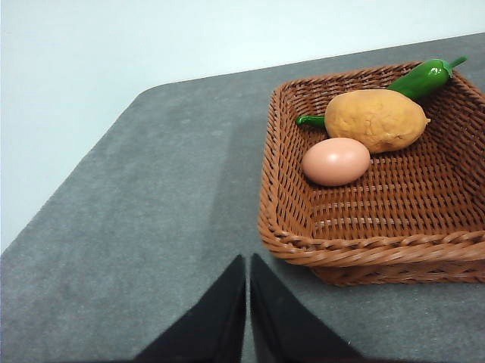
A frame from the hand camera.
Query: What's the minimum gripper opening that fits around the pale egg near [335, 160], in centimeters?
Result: 5.9
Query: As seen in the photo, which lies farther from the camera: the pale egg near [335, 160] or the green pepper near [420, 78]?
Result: green pepper
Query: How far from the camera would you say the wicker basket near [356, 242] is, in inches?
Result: 7.5
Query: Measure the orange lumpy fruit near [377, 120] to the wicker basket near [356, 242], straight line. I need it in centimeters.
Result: 16.2
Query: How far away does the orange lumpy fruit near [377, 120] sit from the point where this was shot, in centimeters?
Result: 31.4
